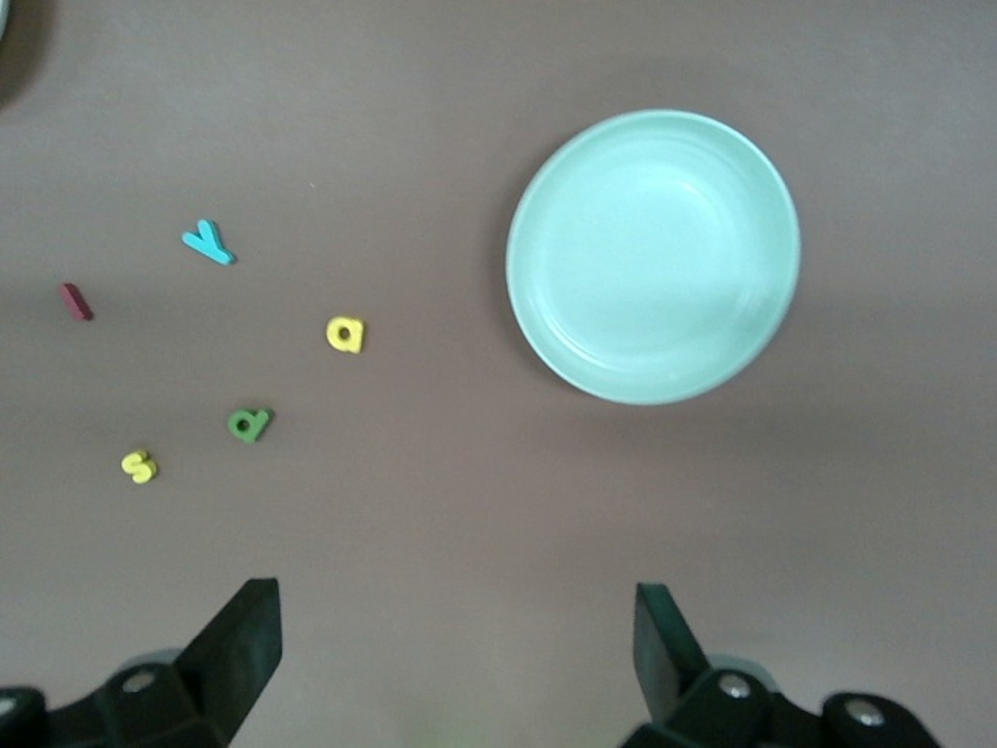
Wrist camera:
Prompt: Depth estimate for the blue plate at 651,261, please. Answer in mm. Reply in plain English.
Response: In this image, the depth of the blue plate at 651,261 is roughly 431 millimetres.

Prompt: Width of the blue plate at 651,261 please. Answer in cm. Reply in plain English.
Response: The real width of the blue plate at 651,261 is roughly 19.8 centimetres.

